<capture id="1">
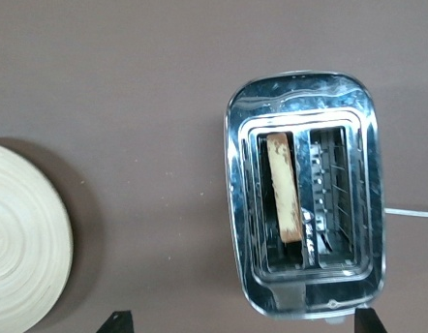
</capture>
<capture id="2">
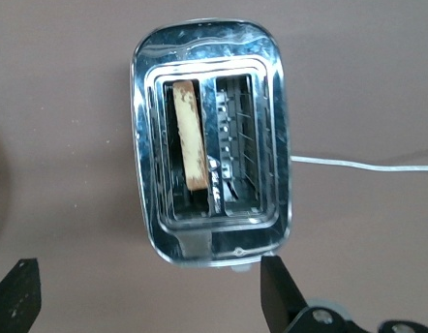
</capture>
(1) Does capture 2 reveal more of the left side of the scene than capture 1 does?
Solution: no
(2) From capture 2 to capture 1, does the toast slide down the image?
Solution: yes
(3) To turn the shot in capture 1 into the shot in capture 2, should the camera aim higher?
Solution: no
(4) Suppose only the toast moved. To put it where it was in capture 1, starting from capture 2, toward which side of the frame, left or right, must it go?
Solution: right
